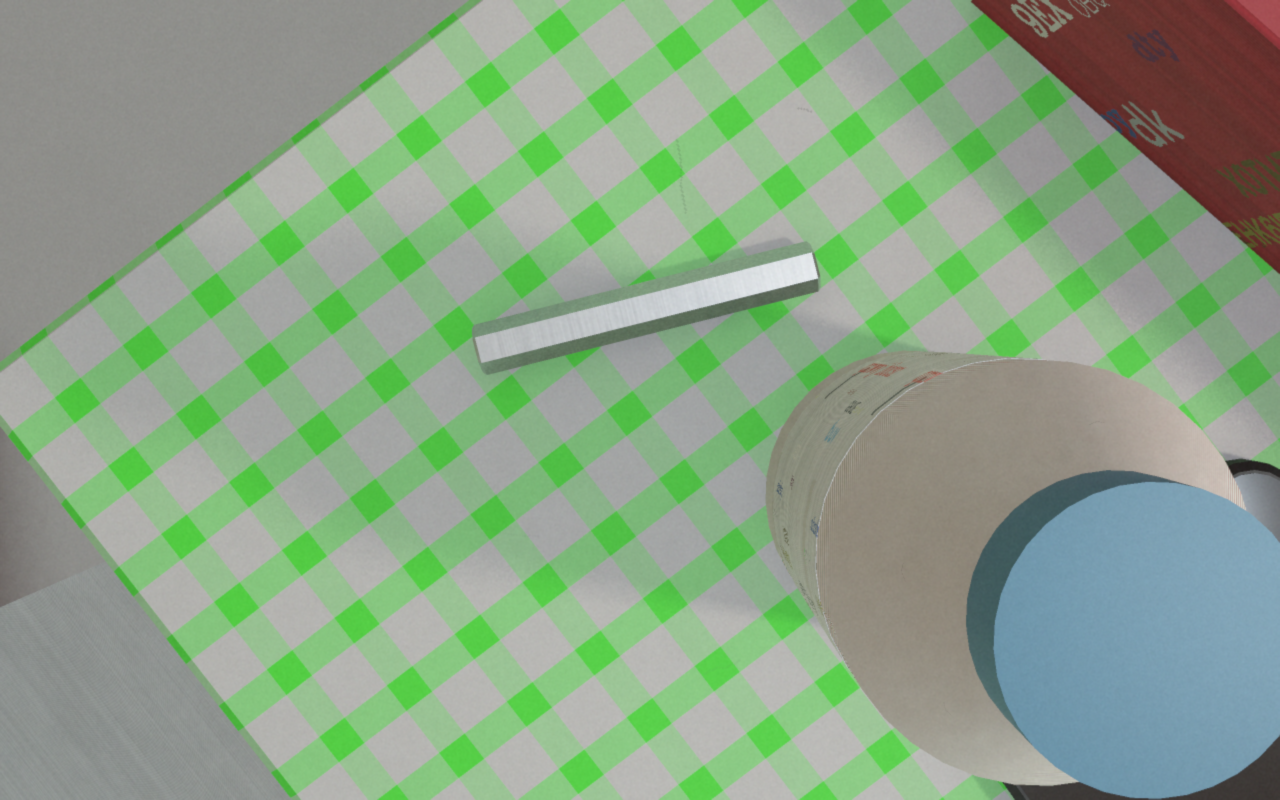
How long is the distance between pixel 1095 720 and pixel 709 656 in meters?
0.143

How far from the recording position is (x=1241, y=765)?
0.507 ft

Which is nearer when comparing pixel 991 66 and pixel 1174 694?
pixel 1174 694

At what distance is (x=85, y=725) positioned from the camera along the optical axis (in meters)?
0.732

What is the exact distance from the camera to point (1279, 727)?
154mm

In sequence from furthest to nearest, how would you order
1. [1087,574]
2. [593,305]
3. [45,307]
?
[45,307] → [593,305] → [1087,574]

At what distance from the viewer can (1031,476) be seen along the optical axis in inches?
6.82

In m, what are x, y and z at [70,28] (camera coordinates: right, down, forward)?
(-0.388, -0.253, 1.118)

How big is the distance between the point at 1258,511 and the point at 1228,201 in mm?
54

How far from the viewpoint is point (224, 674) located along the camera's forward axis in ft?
0.961

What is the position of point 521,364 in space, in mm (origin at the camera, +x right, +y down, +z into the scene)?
(-21, -6, 286)

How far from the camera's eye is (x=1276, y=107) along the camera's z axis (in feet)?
0.749

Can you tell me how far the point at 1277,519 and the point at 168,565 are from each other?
0.639 ft

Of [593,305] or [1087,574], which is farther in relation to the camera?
[593,305]

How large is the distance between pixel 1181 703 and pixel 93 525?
7.96 inches

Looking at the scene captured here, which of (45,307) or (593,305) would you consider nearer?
(593,305)

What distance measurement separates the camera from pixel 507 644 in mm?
293

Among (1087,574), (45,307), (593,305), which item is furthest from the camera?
(45,307)

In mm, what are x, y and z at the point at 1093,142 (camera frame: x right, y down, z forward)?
(80, -45, 289)

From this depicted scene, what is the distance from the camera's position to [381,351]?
0.291m

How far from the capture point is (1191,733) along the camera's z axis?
0.154 meters

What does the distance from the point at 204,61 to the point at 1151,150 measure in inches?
36.98

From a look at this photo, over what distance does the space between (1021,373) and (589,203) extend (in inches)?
4.54
